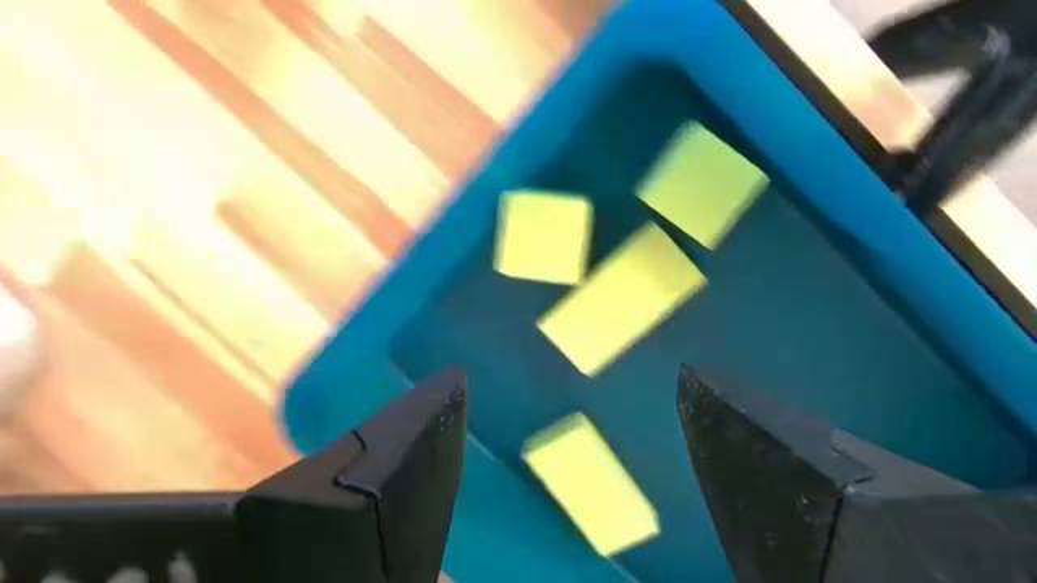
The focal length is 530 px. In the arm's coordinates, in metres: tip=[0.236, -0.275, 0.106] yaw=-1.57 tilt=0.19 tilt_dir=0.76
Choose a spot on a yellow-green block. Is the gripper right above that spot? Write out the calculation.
Yellow-green block: at (577, 468)
Spot straight below the gripper: (588, 287)
Gap right in the image ≈ -0.002 m
Gap up in the image ≈ -0.081 m
Image right, in the arm's axes = (cos(yaw), sin(yaw)) = (cos(-1.57), sin(-1.57)) = (0.001, -1.000)
Image up, in the arm's axes = (-sin(yaw), cos(yaw)) = (1.000, 0.001)
Move = gap right × image right + gap up × image up = -0.002 × (0.001, -1.000) + (-0.081) × (1.000, 0.001) = (-0.081, 0.002) m
Target = tip + move = (0.236, -0.275) + (-0.081, 0.002) = (0.155, -0.273) m
Length of the move = √((-0.081)² + 0.002²) = 0.081 m
Lined up (within 0.02 m)? 0.081 ≥ 0.02, so no
